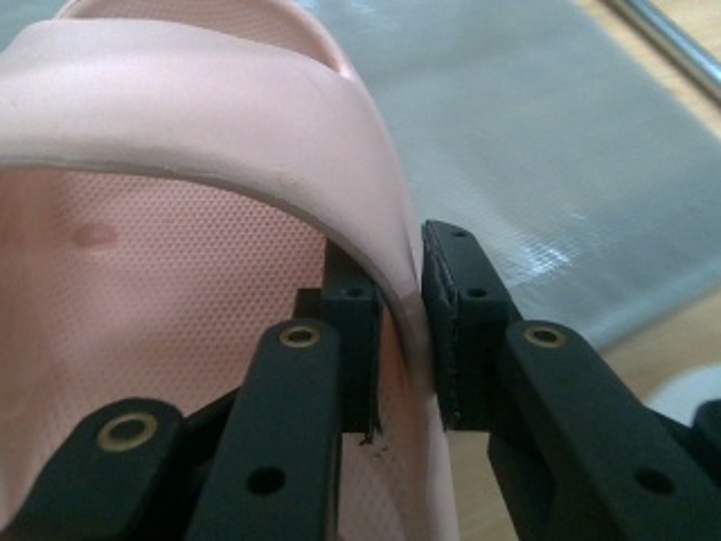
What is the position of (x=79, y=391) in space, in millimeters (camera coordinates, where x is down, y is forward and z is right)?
(32, 131, -75)

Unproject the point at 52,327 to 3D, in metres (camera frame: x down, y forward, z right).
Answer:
(0.016, 0.133, -0.084)

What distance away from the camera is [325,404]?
6.1 centimetres

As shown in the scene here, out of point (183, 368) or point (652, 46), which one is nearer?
point (183, 368)

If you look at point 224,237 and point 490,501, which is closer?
point 490,501

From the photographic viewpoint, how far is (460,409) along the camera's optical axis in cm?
8.0

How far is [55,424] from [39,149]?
3.30 inches

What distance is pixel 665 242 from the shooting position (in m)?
0.172

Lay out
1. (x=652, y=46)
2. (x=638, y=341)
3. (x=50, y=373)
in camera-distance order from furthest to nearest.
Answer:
(x=652, y=46) → (x=638, y=341) → (x=50, y=373)

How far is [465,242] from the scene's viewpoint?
0.315 feet

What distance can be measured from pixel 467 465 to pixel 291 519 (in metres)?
0.098

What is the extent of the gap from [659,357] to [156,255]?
163 mm

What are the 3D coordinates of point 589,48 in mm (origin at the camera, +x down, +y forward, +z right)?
(-102, 223, 105)

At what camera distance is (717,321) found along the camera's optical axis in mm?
160

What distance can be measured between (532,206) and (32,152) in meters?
0.153

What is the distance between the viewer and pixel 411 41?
0.219 m

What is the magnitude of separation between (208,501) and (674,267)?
0.172m

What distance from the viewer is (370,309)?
0.081 metres

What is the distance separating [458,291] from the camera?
0.079 metres

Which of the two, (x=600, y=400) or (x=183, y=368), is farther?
(x=183, y=368)

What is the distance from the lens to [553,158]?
0.189 metres

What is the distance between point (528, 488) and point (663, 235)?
143 mm

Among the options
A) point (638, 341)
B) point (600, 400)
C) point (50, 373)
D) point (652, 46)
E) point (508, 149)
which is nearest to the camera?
point (600, 400)
